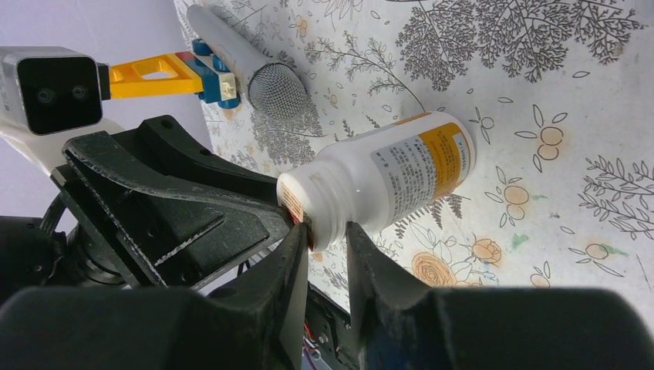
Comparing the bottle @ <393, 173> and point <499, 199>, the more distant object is point <499, 199>.
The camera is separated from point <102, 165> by 6.5 inches.
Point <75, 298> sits 1.3 inches from the camera.
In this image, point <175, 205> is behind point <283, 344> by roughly 4.3 inches.
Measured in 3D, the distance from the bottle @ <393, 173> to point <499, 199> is 3.0 inches.
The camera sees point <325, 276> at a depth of 15.7 inches.
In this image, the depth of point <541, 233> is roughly 6.9 inches.
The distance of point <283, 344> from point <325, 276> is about 13.4 inches.
